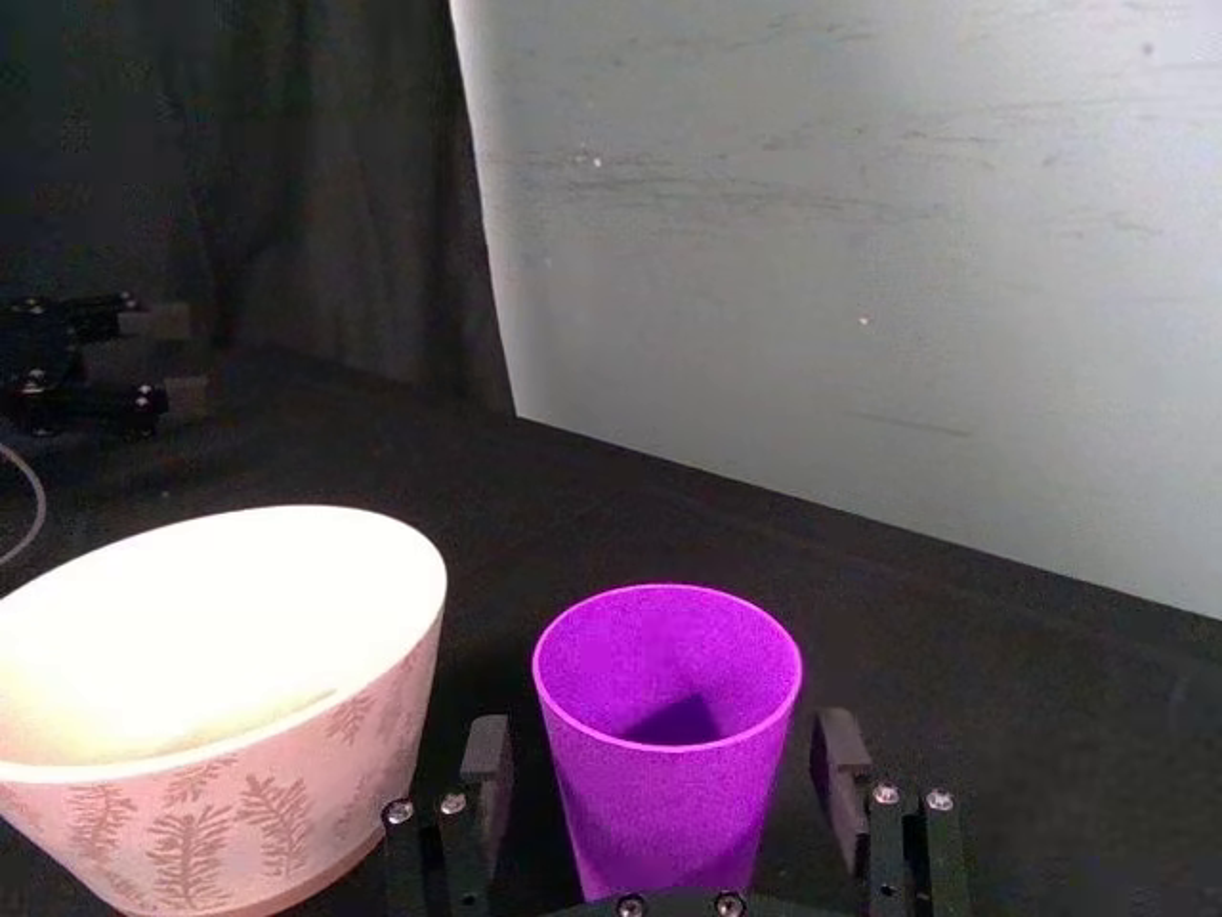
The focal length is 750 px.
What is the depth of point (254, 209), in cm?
82.1
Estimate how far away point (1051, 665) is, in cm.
30.0
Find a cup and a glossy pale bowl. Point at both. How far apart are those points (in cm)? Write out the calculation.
Cup: at (669, 686), depth: about 21.7 cm
Glossy pale bowl: at (218, 677), depth: about 26.9 cm
Difference across the image: about 15.9 cm
Depth difference = 26.9 - 21.7 = 5.2 cm
Total distance = sqrt(difference across the image^2 + depth difference^2) = sqrt(15.9^2 + 5.2^2) = 16.7 cm
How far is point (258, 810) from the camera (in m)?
0.177
